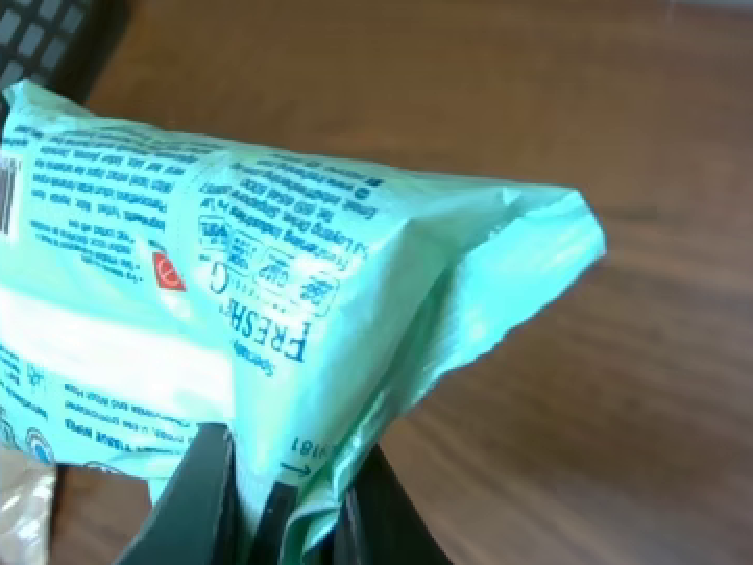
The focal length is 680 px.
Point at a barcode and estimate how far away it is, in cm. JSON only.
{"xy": [9, 165], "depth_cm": 11.5}
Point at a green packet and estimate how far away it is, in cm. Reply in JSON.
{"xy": [255, 288], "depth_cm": 8.3}
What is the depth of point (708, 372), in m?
0.242
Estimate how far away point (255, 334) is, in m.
0.081
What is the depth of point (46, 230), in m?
0.109
